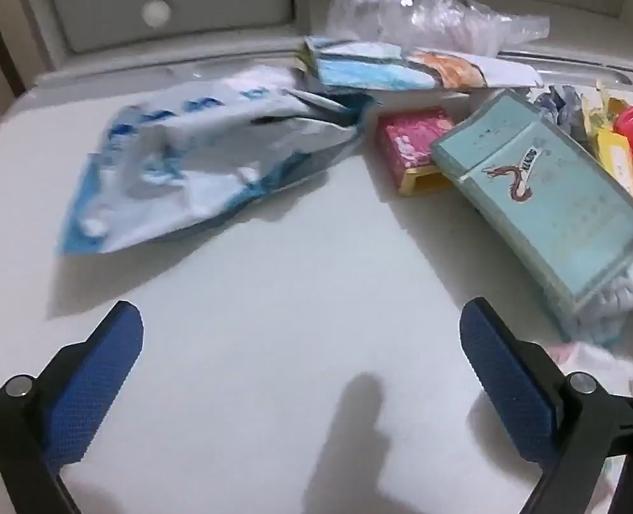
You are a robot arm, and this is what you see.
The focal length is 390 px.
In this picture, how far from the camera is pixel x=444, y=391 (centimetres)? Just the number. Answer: 16.6
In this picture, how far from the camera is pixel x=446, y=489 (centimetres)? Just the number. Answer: 14.1
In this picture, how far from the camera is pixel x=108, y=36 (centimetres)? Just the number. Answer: 35.5
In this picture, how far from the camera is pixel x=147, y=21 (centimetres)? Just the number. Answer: 34.6
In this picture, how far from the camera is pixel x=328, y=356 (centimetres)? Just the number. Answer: 17.9
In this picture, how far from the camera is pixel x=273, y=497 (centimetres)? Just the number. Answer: 14.3
